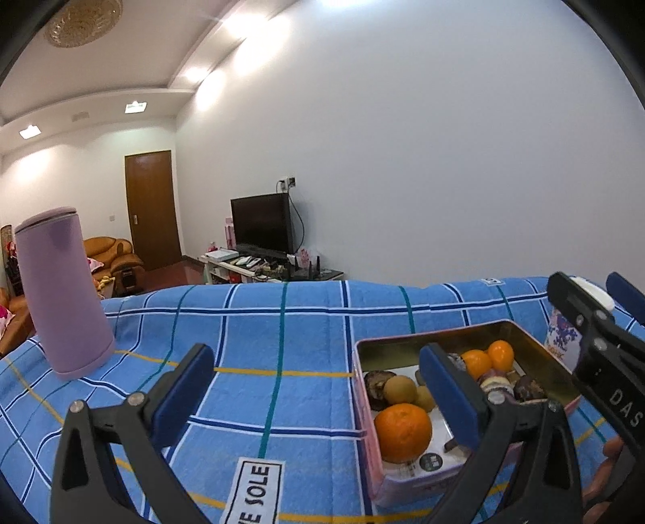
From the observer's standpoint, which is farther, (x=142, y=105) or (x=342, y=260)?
(x=142, y=105)

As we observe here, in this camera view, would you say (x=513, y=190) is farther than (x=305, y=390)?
Yes

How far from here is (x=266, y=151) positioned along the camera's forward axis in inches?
73.31

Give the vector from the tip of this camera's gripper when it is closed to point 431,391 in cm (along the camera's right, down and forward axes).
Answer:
(5.1, 1.6, -4.0)

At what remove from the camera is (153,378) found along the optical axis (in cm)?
23.1

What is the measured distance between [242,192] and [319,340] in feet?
7.497

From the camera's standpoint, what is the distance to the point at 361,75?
110.7cm

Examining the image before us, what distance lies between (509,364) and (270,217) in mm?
1786

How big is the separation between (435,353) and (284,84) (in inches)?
84.26

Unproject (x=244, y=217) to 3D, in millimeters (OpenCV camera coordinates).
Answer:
(-618, -506, 2050)

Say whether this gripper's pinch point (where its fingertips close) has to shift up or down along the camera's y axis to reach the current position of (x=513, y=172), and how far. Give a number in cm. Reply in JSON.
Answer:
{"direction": "up", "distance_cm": 49.9}

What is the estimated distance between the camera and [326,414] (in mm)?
199

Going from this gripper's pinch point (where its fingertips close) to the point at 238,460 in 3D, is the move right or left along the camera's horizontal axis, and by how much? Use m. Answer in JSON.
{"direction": "left", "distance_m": 0.060}

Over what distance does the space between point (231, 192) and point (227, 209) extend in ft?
0.713

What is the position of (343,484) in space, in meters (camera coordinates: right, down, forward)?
(0.020, 0.148, 0.128)

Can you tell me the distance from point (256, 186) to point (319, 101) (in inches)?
38.02

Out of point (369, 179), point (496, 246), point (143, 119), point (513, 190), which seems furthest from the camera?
point (143, 119)

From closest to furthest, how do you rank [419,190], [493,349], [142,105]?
[493,349] → [419,190] → [142,105]

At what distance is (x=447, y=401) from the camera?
7.6 centimetres

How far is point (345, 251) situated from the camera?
62.51 inches

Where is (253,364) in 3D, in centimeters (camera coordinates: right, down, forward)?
(-7.1, 10.2, 26.5)

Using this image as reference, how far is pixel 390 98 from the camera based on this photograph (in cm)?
106.2

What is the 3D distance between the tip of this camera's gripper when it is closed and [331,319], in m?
0.165

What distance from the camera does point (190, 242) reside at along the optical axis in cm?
371.2

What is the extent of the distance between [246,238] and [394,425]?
2123mm

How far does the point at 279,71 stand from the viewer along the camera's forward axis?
1.513m

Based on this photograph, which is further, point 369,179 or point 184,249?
point 184,249
